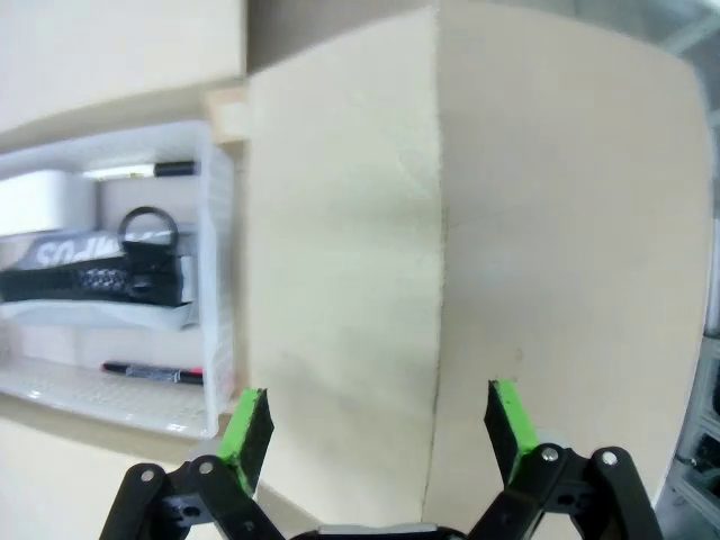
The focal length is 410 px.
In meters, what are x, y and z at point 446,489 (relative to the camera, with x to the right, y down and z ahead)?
(0.078, 0.192, 0.334)

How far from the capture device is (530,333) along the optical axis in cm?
31.6

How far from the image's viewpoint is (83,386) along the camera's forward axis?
0.320m

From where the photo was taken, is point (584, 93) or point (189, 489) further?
point (584, 93)

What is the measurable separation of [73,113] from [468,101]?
11.92 inches

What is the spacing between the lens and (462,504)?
33.5cm

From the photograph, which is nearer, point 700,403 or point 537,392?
point 537,392

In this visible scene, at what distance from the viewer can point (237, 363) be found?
0.321m

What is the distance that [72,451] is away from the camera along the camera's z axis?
0.791 ft

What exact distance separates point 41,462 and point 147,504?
286mm

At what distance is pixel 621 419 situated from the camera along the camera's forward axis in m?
0.320

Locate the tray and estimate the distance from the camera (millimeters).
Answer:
[68,348], 333 millimeters

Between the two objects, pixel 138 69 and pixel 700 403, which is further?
pixel 700 403

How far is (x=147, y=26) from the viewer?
7.60 inches

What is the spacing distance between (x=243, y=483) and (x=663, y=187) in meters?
0.398

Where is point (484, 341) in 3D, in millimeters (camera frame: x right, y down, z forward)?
(100, 49, 318)

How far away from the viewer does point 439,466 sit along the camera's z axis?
333 millimetres

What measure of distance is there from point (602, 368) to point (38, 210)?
479 millimetres
